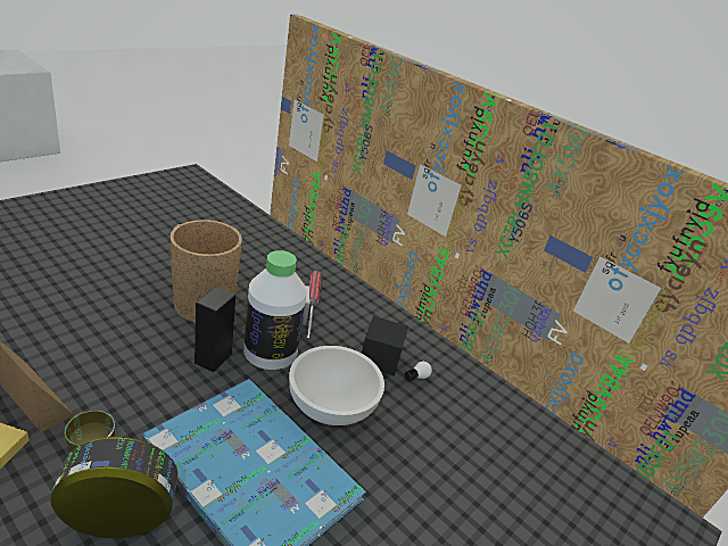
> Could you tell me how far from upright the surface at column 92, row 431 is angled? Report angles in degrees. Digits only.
90
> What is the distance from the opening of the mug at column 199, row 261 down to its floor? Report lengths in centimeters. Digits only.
9.1
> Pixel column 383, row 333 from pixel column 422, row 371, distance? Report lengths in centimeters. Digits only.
6.2
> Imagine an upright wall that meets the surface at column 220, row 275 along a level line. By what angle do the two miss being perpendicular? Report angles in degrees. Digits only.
88
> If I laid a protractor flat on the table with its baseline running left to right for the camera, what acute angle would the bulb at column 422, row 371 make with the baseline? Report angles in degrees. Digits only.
37
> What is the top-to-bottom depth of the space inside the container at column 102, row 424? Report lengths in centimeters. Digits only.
1.4
